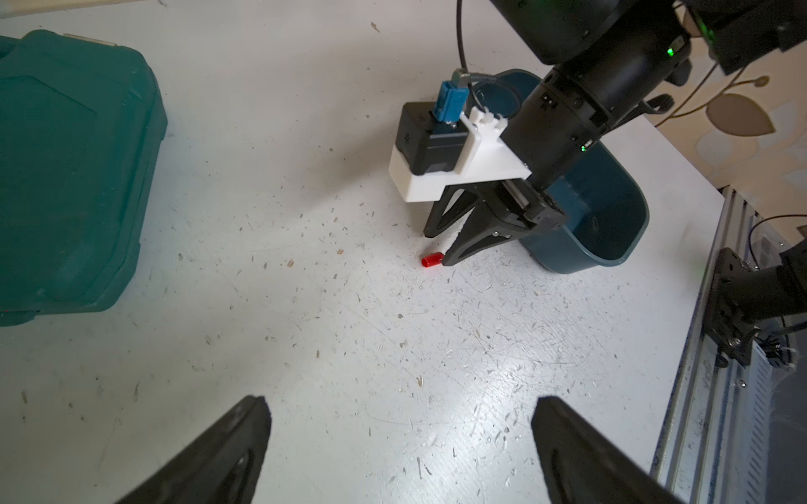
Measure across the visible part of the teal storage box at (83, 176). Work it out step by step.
Actual span ~ 18.6 cm
Edge pixels: (83, 39), (83, 311)
Apparent span = 311 - 39 = 272 px
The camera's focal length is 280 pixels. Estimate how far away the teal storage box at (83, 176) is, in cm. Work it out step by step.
Depth = focal length * actual span / apparent span = 280 * 18.6 / 272 = 19.1 cm
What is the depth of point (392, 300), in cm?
26.5
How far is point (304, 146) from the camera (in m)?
0.298
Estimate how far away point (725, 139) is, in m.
0.570
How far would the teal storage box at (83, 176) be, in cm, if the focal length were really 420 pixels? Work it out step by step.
Depth = focal length * actual span / apparent span = 420 * 18.6 / 272 = 28.7 cm
